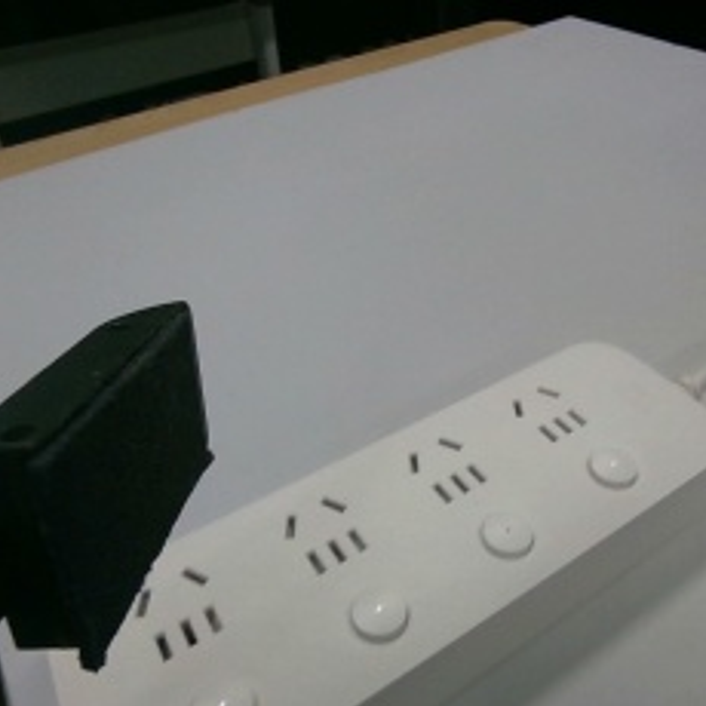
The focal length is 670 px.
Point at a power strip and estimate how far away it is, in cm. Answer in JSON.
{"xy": [333, 606], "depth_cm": 17.2}
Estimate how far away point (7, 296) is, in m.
0.333
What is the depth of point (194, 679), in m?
0.157
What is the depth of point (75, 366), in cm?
8.2
